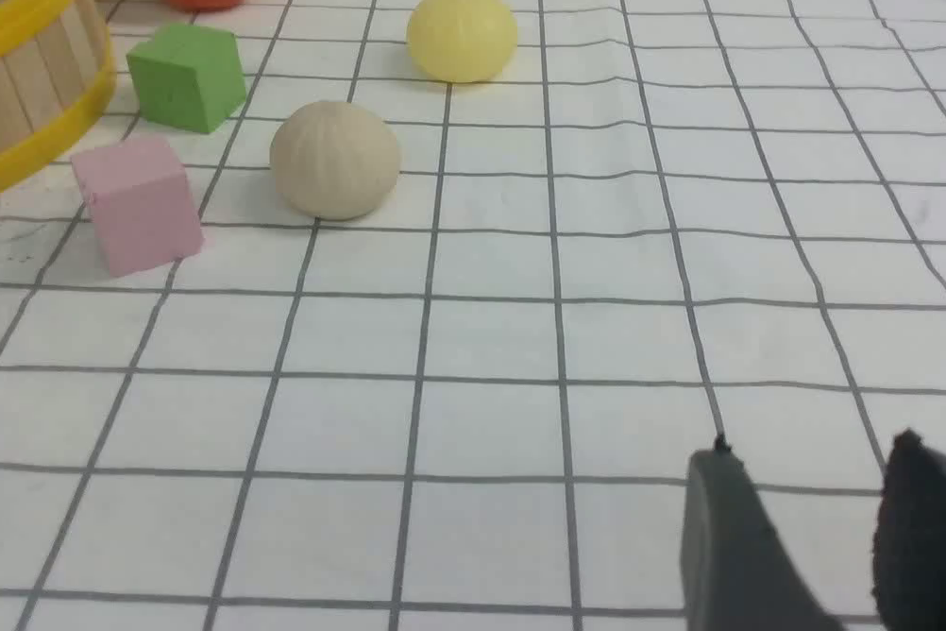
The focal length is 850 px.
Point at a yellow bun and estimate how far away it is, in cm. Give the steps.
Location: (463, 20)
Endpoints: (407, 34), (516, 34)
Span in pixels = 516 - 407 = 109 px
Actual span ≈ 5.3 cm
Depth = focal length * actual span / span in pixels = 850 * 5.3 / 109 = 41.3 cm
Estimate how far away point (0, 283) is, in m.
0.32
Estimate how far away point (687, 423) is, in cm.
27.5
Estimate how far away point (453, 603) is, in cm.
23.0
